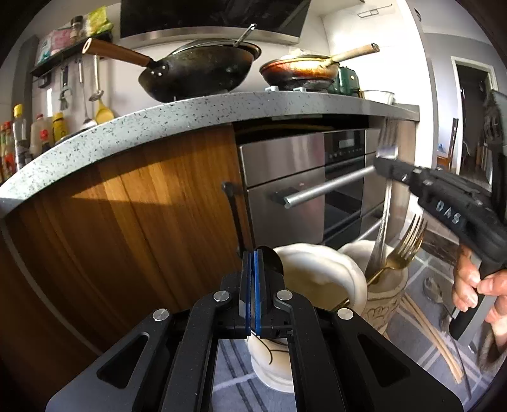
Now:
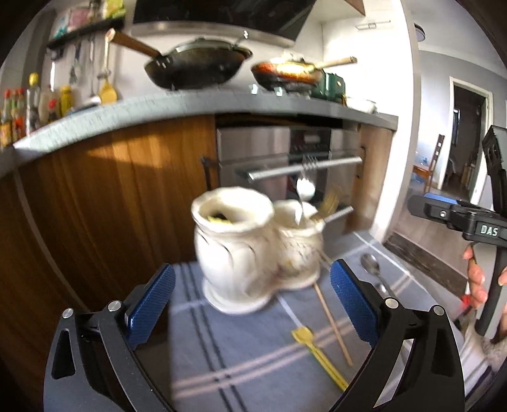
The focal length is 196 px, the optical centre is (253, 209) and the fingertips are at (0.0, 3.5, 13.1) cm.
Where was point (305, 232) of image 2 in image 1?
[393, 292]
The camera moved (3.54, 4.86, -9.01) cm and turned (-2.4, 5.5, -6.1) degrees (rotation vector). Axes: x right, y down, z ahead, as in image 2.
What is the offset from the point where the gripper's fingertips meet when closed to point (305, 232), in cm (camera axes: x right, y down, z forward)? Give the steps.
Same point in image 1: (393, 292)
Lens distortion: too large to triangulate
Depth ≈ 22.4 cm
Right of the camera ≈ 6.2 cm
Down from the camera ≈ 2.7 cm
Offset = (right, down, depth) − fingertips = (6.2, 2.7, 22.4) − (0.0, 3.5, 13.1) = (6.2, -0.8, 9.3) cm
Between the fingers? no
